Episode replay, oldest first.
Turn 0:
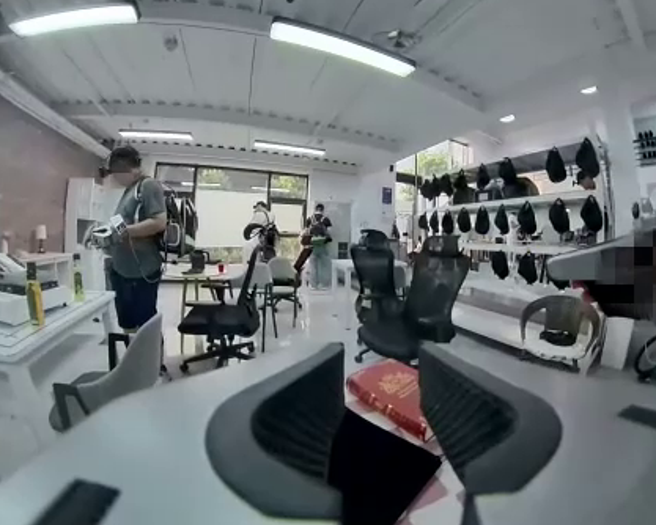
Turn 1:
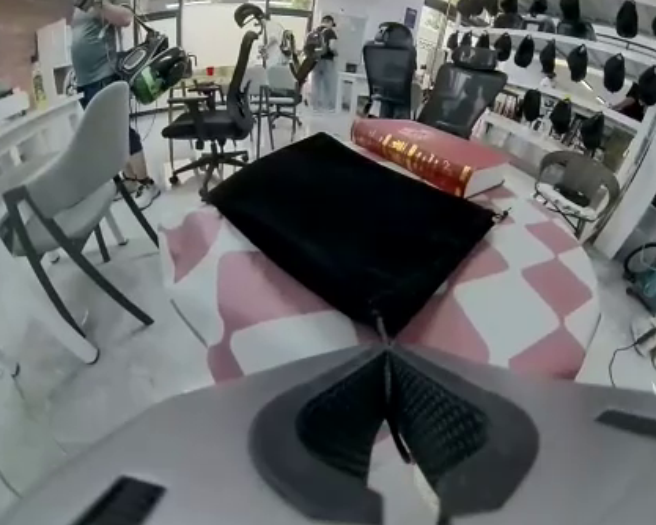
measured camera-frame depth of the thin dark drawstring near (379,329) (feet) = 0.5
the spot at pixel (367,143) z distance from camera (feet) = 1.3
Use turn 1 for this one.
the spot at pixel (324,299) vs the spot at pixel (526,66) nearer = spot at pixel (324,299)
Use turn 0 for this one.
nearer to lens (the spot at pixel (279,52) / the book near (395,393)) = book near (395,393)
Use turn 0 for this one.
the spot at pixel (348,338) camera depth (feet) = 8.2
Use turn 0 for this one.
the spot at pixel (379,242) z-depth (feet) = 5.9
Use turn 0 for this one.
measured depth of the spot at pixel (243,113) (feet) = 10.1
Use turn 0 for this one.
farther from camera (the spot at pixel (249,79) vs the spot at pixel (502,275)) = spot at pixel (249,79)
